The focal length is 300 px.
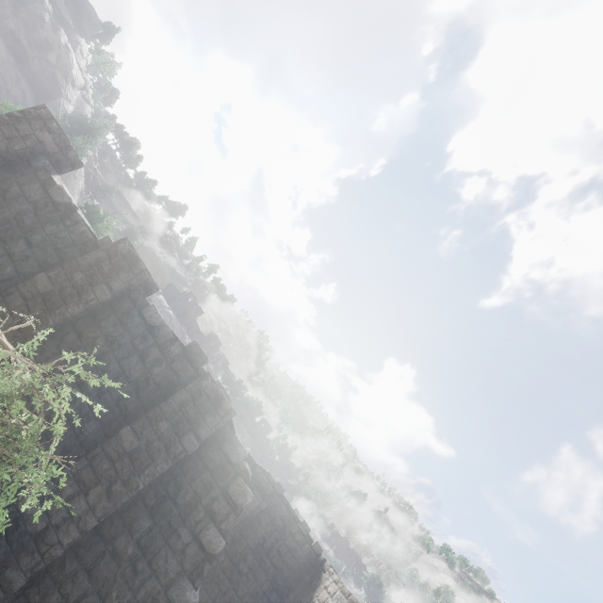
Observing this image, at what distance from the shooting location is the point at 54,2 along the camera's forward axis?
51.4 metres

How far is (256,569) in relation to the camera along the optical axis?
1455cm

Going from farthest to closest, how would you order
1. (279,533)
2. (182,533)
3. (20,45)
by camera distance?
(20,45)
(279,533)
(182,533)

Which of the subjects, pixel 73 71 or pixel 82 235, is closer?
pixel 82 235

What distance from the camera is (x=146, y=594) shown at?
632cm

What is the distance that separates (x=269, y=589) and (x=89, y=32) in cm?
9113

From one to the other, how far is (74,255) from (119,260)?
4.22 ft

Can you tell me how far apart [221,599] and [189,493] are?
37.8 ft

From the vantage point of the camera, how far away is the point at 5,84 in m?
40.1

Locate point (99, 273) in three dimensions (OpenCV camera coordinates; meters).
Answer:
(-5.13, -0.71, 7.66)

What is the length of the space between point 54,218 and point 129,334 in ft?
12.9

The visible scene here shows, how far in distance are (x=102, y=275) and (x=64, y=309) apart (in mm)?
1136

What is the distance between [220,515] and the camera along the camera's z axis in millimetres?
7051

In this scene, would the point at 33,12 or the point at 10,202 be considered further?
the point at 33,12

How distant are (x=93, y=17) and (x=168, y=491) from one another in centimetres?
8852

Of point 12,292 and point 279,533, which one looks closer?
point 12,292

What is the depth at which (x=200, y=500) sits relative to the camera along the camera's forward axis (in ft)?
23.1

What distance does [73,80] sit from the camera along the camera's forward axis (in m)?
48.7

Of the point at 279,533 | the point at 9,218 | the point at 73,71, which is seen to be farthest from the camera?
the point at 73,71

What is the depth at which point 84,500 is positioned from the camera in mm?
6219

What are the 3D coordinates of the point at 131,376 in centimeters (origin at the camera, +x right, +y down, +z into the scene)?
(-422, 186, 747)

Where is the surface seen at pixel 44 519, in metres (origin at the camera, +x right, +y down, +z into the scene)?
(-5.09, 4.33, 5.98)

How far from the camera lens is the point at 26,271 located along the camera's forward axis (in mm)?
7637
